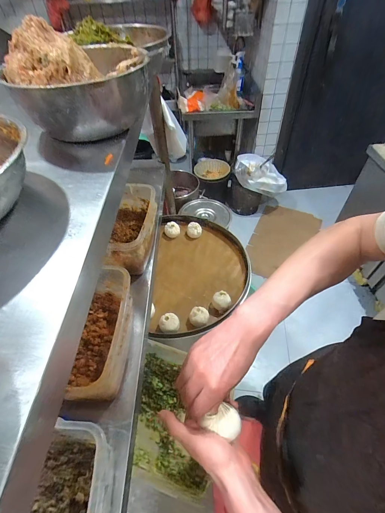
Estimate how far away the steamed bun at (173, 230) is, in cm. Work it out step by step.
Edges: (172, 221), (172, 239)
True span ≈ 6.6 cm
Apparent span = 239 - 221 = 18 px
Focal length ≈ 260 px
Distance from the camera = focal length × true span / apparent span = 260 × 6.6 / 18 = 95.3 cm
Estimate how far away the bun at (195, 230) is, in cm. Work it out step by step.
Edges: (194, 221), (194, 239)
True span ≈ 6.4 cm
Apparent span = 239 - 221 = 18 px
Distance from the camera = focal length × true span / apparent span = 260 × 6.4 / 18 = 92.4 cm
